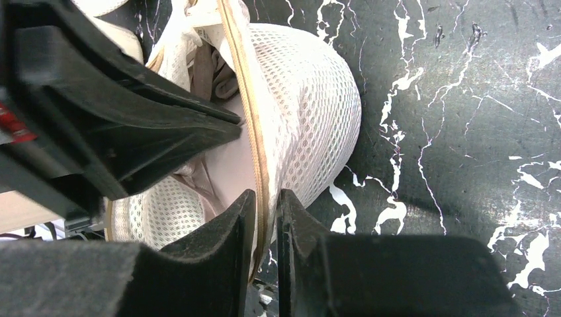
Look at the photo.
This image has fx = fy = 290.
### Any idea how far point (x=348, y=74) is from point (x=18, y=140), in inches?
7.5

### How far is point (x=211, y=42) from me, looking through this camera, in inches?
7.1

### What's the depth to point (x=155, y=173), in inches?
6.7

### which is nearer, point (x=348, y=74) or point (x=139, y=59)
point (x=348, y=74)

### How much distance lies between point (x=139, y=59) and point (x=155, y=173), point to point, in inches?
10.1

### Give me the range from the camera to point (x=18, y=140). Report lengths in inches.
3.6

